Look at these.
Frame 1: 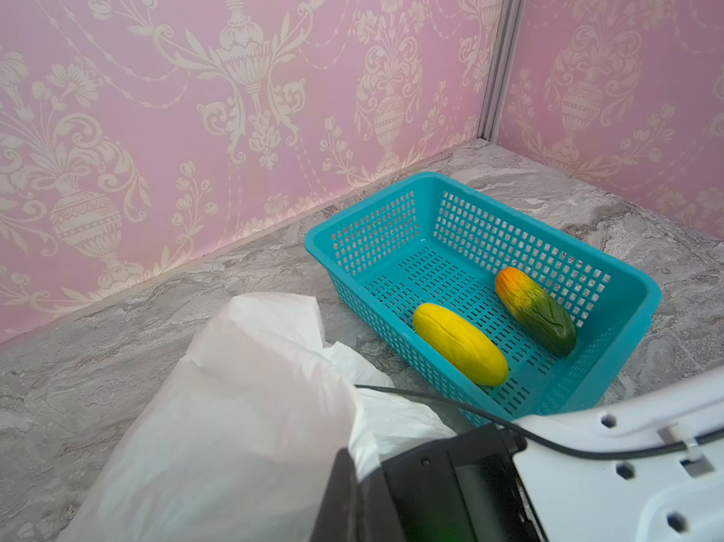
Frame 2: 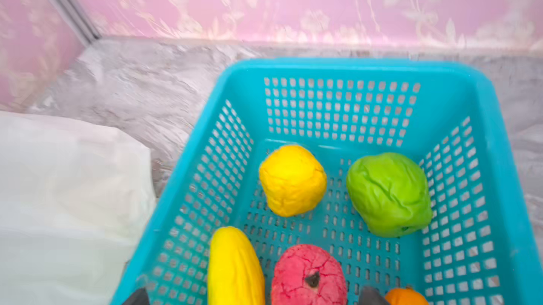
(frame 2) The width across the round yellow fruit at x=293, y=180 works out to 6.4 cm.
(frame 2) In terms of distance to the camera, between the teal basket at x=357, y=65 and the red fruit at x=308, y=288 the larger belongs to the teal basket.
